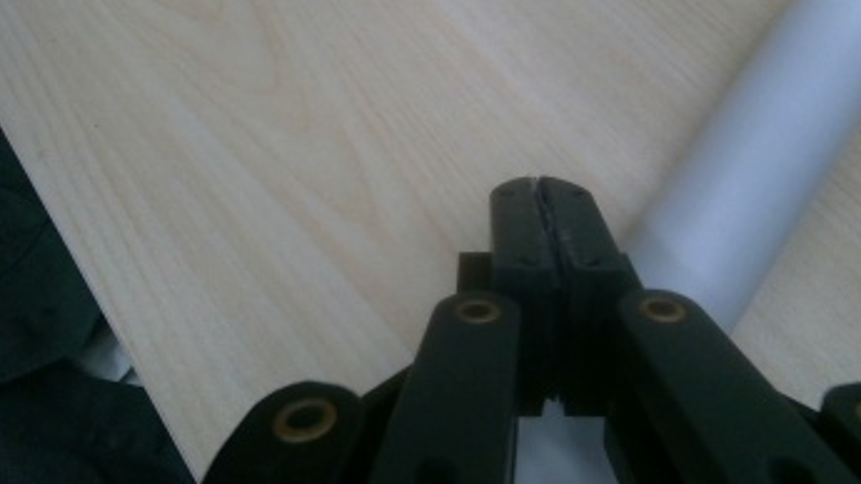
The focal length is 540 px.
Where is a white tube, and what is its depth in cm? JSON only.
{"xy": [705, 245], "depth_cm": 9.2}
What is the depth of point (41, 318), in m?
0.209
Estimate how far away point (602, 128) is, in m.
0.131
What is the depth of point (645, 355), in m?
0.062
